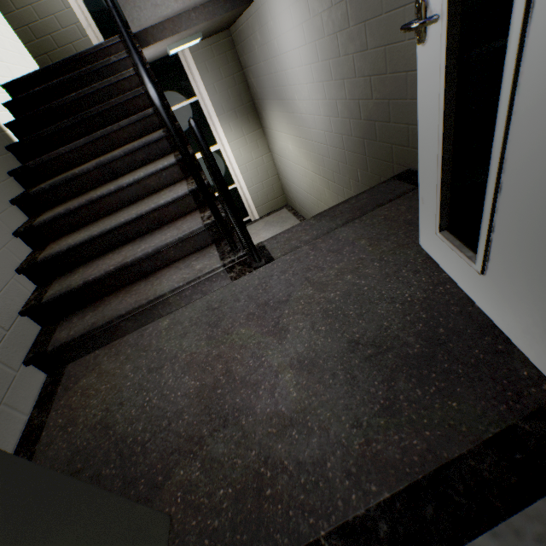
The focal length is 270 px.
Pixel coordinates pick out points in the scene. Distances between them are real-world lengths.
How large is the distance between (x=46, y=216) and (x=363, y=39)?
9.06ft

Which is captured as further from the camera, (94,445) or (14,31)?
(14,31)

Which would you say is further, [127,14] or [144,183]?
[127,14]

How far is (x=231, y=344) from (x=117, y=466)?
0.68 meters

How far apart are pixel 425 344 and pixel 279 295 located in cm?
78

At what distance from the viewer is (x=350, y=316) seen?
1.32 m

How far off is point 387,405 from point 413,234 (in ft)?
3.40

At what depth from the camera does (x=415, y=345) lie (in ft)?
3.62

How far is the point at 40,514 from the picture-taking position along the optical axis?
0.58 metres

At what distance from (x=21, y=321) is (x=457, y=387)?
7.98 ft

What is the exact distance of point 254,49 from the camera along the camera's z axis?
4051 mm

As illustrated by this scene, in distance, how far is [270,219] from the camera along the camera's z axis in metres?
6.30

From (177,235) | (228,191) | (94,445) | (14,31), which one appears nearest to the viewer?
(94,445)

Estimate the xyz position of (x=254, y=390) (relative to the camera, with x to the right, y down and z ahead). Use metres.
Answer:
(-0.08, 0.51, 1.19)

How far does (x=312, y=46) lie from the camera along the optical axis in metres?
2.67

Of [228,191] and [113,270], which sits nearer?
[228,191]

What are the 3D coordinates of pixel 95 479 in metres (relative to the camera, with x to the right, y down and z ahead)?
(-0.74, 0.85, 1.13)

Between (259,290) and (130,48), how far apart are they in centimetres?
147

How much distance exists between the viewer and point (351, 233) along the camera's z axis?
5.98 feet

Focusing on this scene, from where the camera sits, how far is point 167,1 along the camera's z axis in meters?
2.84

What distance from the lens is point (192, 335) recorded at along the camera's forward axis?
1592 mm

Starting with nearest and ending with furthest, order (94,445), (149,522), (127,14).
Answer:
(149,522) → (94,445) → (127,14)

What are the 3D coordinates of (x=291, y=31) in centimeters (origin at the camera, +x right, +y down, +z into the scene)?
(19, -256, 290)
